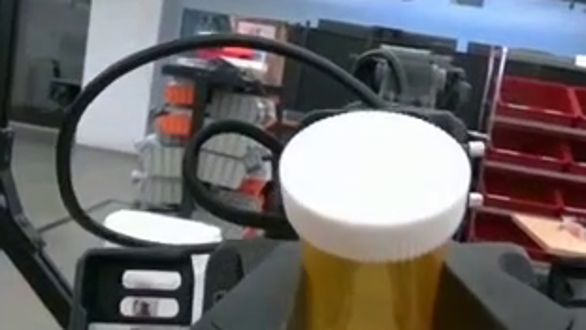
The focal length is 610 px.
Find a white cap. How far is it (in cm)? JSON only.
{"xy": [374, 168], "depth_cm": 8.3}
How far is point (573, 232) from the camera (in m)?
2.64
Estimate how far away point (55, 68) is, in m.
5.14
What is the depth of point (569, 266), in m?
0.18
